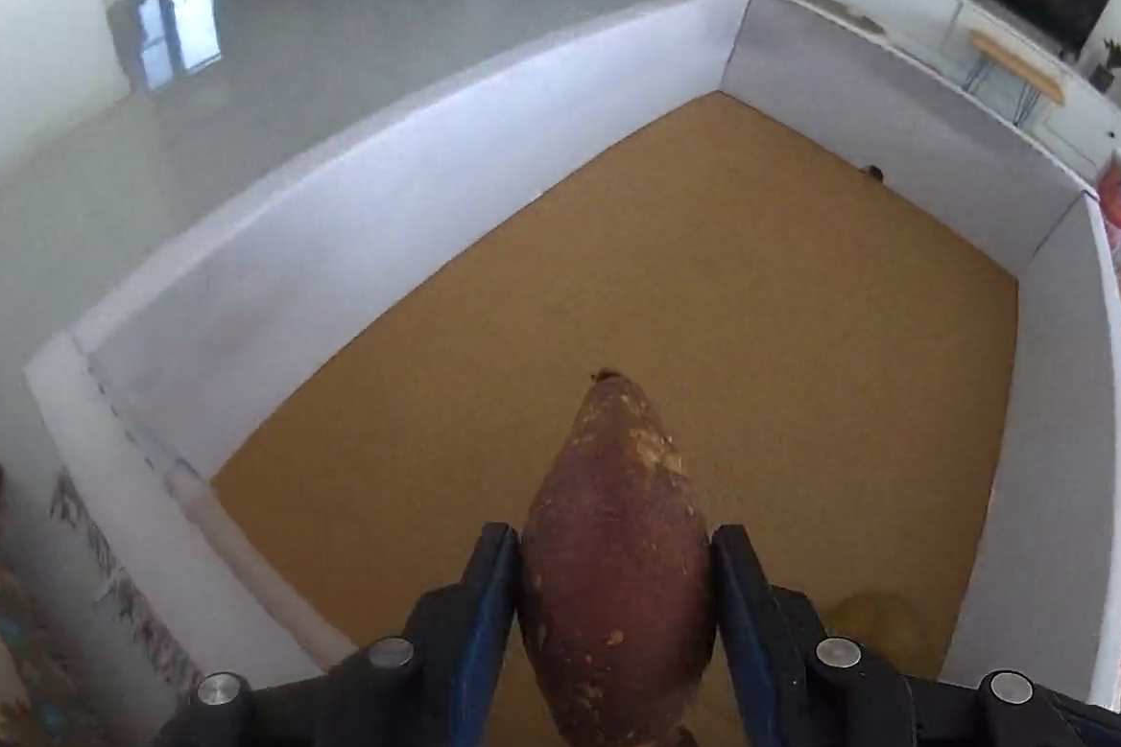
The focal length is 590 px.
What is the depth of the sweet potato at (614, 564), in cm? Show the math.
True span: about 3.2 cm
Edge pixels: (523, 571), (709, 558)
Span in pixels = sqrt((709 - 523)^2 + (571 - 558)^2) = 186 px
Depth = focal length * true span / span in pixels = 590 * 3.2 / 186 = 10.2 cm
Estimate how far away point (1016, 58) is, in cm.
178.4
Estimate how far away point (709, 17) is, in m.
0.329
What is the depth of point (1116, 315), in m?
0.215
